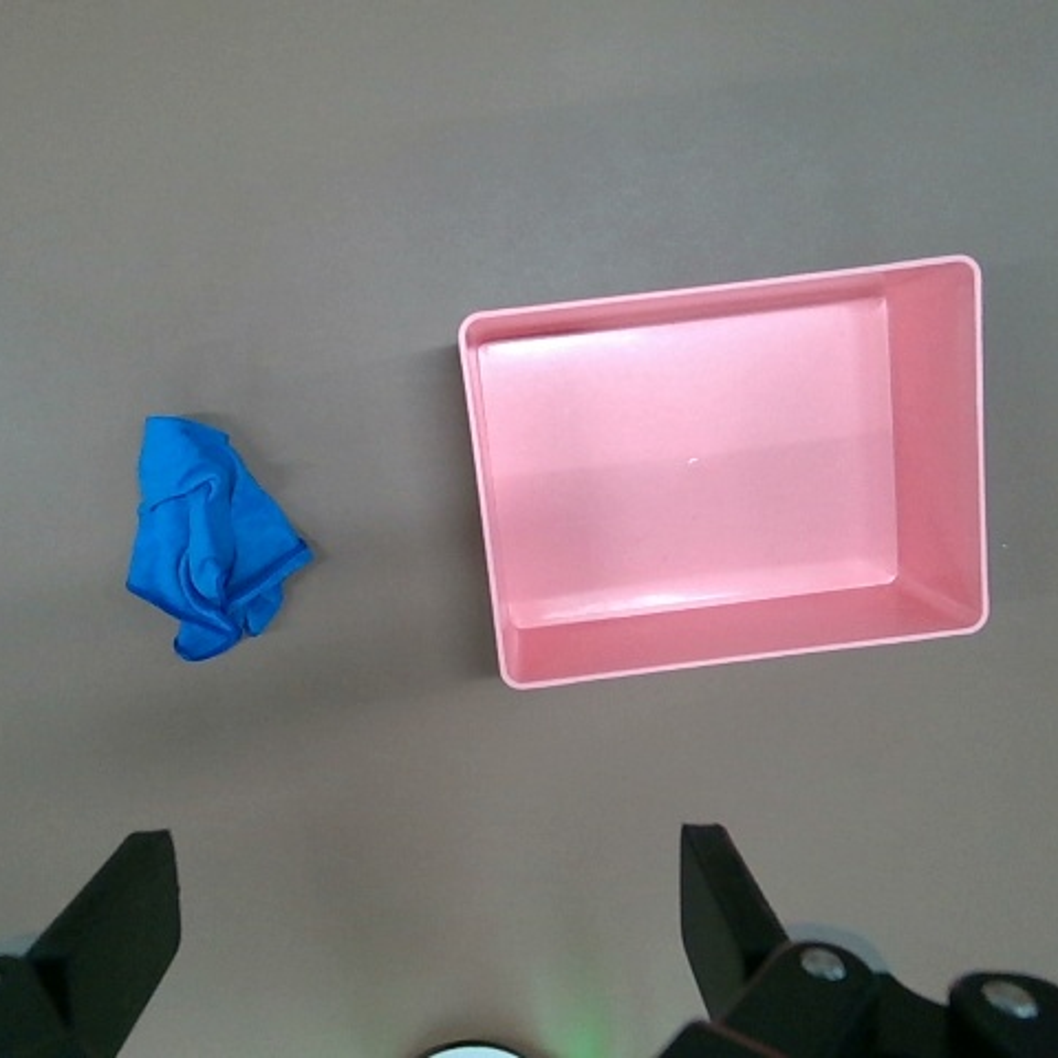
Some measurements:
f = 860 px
The cloth at 219,549 less wide than 20 cm?
[1] No
[2] Yes
[2] Yes
Need depth of the cloth at 219,549 from the camera.
[1] 185.8 cm
[2] 58.2 cm
[3] 85.7 cm
[4] 126.2 cm
[2] 58.2 cm
What's the distance from my viewpoint to the pink bin at 732,472?
[1] 30.8 cm
[2] 62.7 cm
[2] 62.7 cm
